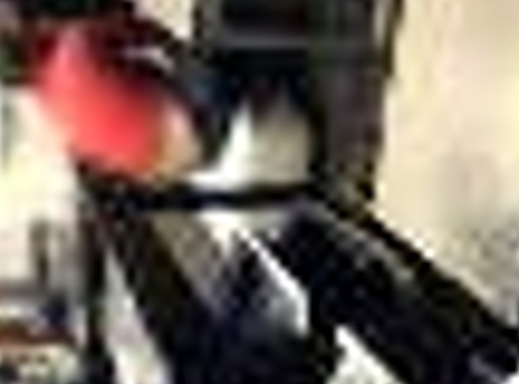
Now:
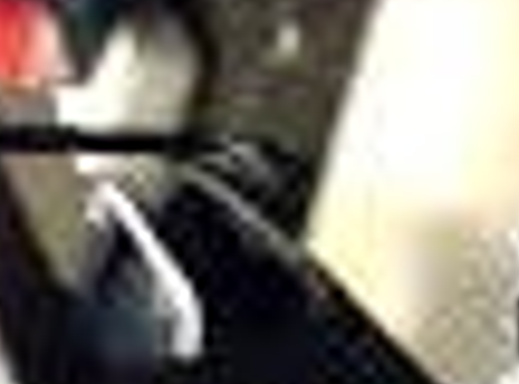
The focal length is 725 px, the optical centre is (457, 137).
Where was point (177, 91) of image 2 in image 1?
[294, 158]
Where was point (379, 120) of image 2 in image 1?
[410, 102]
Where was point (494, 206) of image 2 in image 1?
[484, 139]
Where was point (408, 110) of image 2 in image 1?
[426, 89]
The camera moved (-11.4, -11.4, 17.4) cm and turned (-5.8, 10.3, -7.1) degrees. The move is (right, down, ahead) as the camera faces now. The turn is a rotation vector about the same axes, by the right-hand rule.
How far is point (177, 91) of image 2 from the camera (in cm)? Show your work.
Match in image 1: (294, 158)
Lens distortion: too large to triangulate
Depth by eye ≈ 198.5 cm
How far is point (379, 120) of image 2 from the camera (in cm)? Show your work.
Match in image 1: (410, 102)
Lens distortion: small
Without the rotation = (410, 102) rotated by (5.8, -10.3, 7.1) degrees = (285, 12)
Shift in y = 12 − 120 = -108 px
Pixels from centre = 12 − 137 = -125 px
Depth = (focal length × move down − pixels from centre × move ahead) ÷ shift = (725 × (-11.4) − (-125) × 17.4) ÷ (-108) = (-8265 − (-2175)) ÷ (-108) = -6090 ÷ (-108) = 56.4 cm
